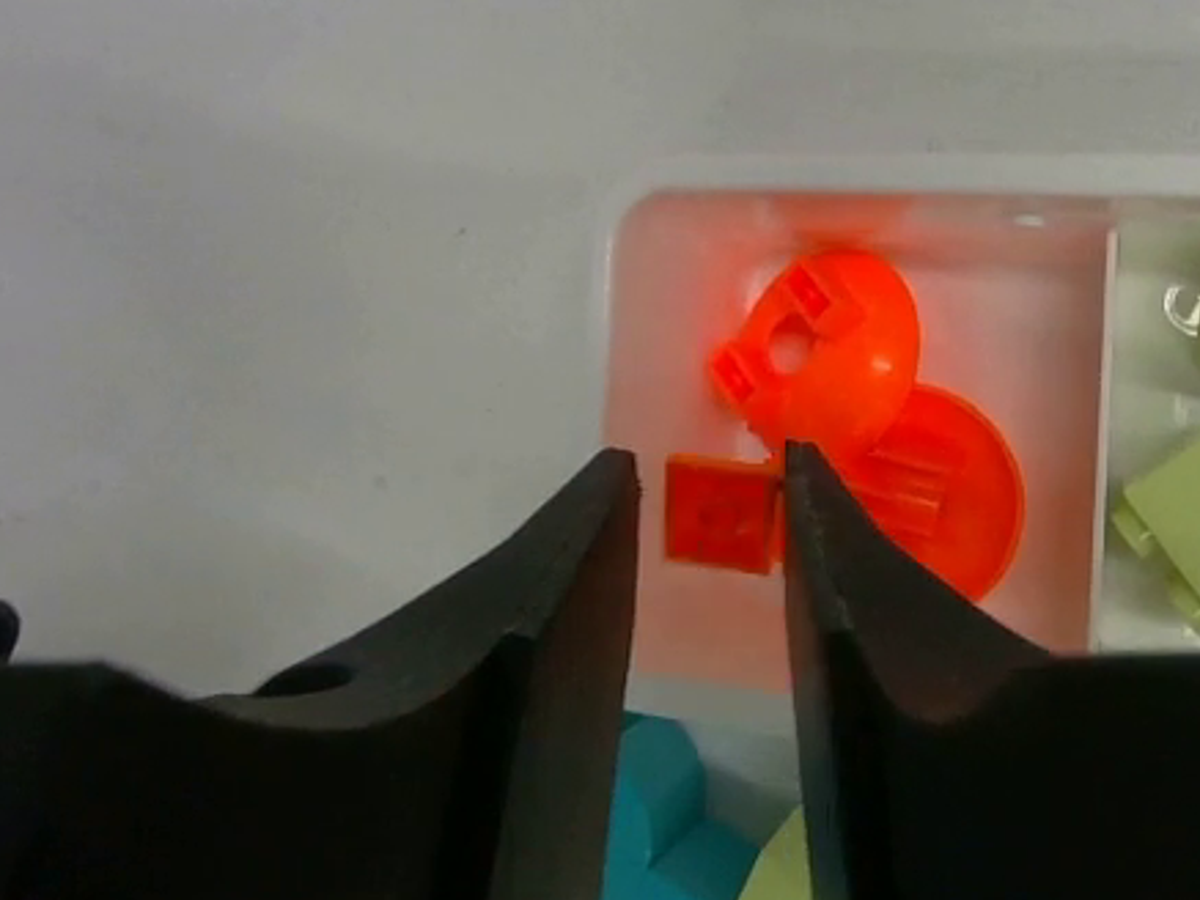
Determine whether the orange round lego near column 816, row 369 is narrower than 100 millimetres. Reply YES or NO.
YES
